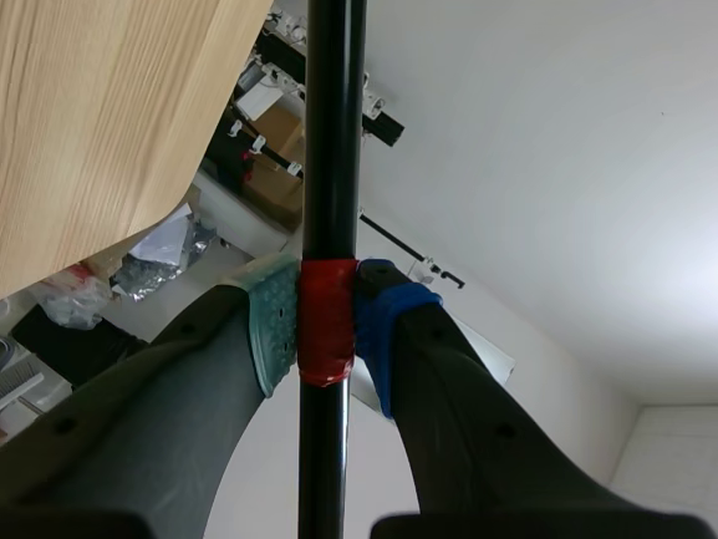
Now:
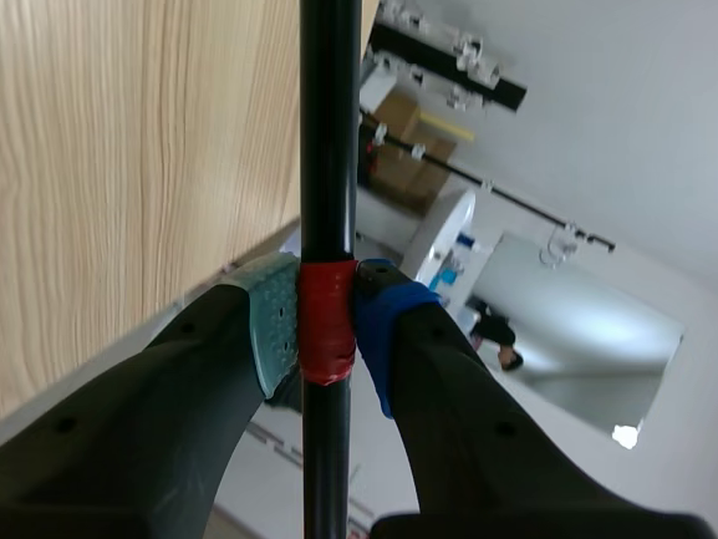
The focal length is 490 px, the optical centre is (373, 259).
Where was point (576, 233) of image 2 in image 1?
[432, 268]
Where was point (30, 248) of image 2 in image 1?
out of view
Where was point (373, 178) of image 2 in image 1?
[246, 187]
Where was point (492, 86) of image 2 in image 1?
[372, 118]
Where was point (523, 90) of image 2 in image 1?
[401, 127]
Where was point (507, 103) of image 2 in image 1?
[384, 138]
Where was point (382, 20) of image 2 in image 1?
[276, 31]
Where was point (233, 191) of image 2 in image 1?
[71, 196]
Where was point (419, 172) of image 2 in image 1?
[294, 188]
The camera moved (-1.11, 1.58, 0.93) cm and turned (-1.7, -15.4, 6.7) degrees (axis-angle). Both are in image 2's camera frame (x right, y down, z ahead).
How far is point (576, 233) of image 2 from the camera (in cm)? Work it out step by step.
Same point in image 1: (432, 268)
Lens distortion: small
With the camera's turn undone = (432, 268) rotated by (1.7, 15.4, -6.7) degrees = (573, 238)
Parallax in y = 238 - 233 = 5 px, too small to triangulate
Depth ~ 149.5 cm
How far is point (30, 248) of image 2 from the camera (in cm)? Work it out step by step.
Same point in image 1: out of view, so can't triangulate
Depth ~ 21.8 cm
